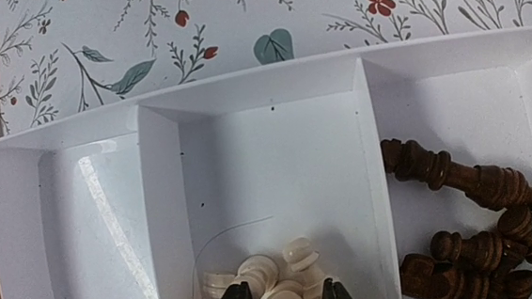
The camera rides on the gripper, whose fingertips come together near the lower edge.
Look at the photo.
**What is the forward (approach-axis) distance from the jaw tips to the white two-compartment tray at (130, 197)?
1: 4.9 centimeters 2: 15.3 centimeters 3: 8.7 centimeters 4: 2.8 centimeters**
1

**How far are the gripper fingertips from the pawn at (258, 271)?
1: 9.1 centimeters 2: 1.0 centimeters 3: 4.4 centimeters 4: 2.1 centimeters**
4

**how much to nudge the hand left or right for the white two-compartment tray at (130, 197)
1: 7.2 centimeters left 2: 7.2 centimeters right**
1

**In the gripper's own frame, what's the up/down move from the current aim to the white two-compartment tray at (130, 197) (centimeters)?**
0.1 centimeters up

